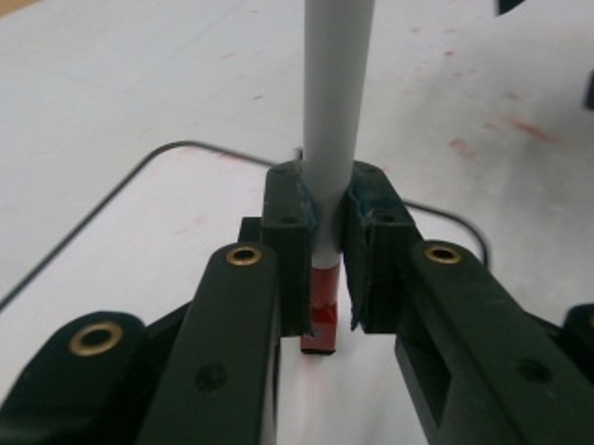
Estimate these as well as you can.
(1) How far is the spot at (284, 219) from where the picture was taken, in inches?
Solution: 3.2 inches
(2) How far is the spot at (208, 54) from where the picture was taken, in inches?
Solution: 10.8 inches
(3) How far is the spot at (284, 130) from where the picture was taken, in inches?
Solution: 8.6 inches
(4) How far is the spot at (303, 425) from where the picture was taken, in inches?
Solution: 4.7 inches
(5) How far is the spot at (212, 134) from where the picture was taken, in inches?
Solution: 8.5 inches
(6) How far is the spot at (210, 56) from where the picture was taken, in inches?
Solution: 10.8 inches
